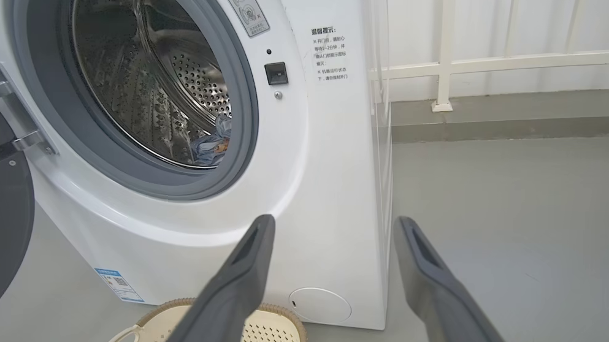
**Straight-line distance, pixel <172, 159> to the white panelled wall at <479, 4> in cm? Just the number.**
96.5

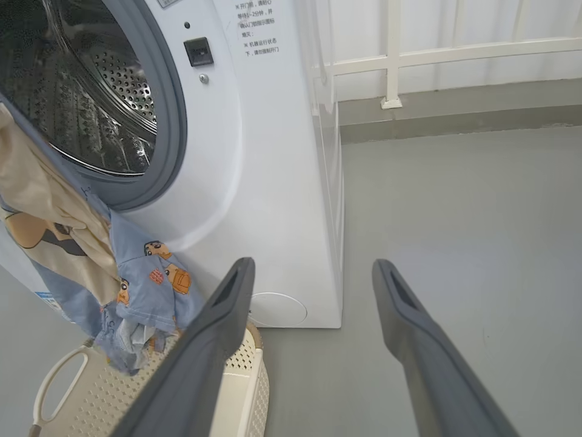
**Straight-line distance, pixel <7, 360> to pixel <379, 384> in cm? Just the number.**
73.1

